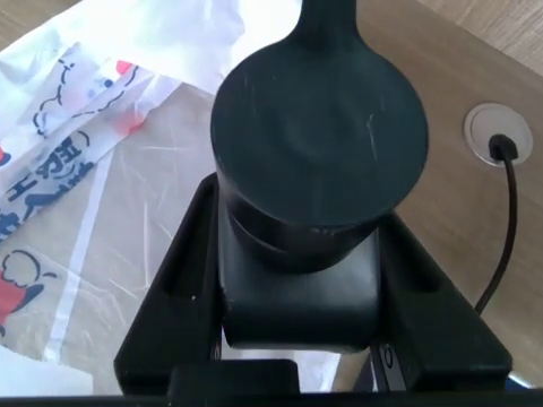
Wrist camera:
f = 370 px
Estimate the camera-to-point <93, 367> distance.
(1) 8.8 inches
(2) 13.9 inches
1
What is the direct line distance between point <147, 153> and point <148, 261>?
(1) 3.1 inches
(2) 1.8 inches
1
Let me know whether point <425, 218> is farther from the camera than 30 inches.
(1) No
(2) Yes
1
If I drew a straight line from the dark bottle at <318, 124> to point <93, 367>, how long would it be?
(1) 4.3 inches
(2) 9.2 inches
2
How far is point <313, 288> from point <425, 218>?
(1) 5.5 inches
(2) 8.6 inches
2
